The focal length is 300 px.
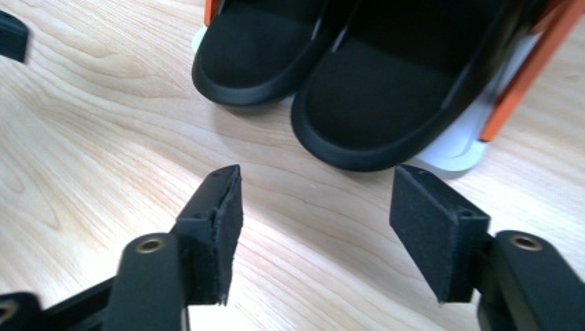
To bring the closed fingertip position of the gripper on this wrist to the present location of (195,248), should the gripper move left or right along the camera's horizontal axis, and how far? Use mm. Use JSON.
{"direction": "left", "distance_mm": 31}

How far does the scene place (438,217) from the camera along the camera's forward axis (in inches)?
3.02

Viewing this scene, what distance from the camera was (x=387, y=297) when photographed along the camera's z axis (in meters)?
0.169

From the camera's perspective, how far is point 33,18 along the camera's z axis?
31.4cm

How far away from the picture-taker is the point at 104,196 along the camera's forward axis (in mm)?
215

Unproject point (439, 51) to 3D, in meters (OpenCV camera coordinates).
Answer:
(0.092, -0.071, 0.187)

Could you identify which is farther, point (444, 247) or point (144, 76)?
point (144, 76)

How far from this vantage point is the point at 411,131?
0.551ft

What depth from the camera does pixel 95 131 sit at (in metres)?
0.241

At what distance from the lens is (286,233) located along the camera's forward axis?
191mm

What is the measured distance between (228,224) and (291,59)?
0.494 feet

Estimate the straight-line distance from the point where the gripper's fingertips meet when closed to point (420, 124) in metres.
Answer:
0.088

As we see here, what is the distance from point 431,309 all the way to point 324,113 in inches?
4.98

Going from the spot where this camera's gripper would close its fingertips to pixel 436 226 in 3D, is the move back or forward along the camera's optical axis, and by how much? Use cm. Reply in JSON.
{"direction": "back", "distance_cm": 3.5}

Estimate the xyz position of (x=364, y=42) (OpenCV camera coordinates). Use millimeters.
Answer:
(50, -85, 205)

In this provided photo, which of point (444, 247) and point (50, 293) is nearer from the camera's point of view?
point (444, 247)

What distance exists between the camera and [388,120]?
0.571 feet

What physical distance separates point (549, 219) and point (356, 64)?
0.495ft

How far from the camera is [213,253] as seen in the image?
7.0 cm

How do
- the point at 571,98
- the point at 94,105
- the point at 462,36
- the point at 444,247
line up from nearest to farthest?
the point at 444,247 < the point at 462,36 < the point at 571,98 < the point at 94,105

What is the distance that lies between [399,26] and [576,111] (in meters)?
0.135

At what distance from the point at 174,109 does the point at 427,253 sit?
0.720ft

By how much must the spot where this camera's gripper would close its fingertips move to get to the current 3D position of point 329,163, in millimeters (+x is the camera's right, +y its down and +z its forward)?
(13, -8, 62)

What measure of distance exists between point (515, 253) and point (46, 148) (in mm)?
303

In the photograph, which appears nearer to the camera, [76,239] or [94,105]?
[76,239]

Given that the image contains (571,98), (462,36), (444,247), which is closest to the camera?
(444,247)

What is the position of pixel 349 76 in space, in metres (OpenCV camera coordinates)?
(0.038, -0.058, 0.196)
